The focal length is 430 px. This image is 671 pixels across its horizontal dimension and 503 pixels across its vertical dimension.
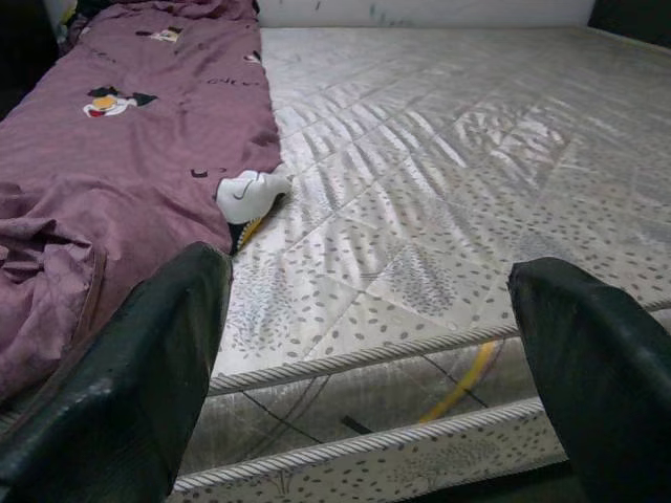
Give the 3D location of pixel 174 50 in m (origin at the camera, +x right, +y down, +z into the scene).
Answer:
(-0.374, -0.459, 0.997)

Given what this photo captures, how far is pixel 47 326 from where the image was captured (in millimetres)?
276

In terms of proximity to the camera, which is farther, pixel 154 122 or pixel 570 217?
pixel 154 122

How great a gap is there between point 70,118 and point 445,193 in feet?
1.949

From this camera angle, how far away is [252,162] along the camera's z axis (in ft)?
1.723

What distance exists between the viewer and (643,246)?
474mm

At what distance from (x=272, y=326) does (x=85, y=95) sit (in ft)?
2.165

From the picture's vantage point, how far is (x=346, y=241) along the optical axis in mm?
467

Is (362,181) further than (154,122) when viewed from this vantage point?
No

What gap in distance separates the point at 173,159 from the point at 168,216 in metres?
0.195

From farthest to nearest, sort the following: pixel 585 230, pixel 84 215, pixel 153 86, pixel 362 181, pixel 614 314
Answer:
pixel 153 86
pixel 362 181
pixel 585 230
pixel 84 215
pixel 614 314

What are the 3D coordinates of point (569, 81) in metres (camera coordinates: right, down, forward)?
(0.565, -0.398, 1.020)

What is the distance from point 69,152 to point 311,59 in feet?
2.283

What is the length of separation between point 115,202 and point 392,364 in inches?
10.38

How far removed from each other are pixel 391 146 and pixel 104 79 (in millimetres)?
587

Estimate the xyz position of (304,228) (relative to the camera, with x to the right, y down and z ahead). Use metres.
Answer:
(-0.034, -0.020, 0.483)

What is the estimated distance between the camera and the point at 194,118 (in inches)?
26.77

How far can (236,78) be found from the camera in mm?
860

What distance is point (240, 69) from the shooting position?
0.902 m

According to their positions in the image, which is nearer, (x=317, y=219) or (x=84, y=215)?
(x=84, y=215)

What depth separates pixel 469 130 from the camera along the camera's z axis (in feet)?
2.419

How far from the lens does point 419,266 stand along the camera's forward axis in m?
0.435

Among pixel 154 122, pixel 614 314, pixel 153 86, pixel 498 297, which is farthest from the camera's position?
pixel 153 86
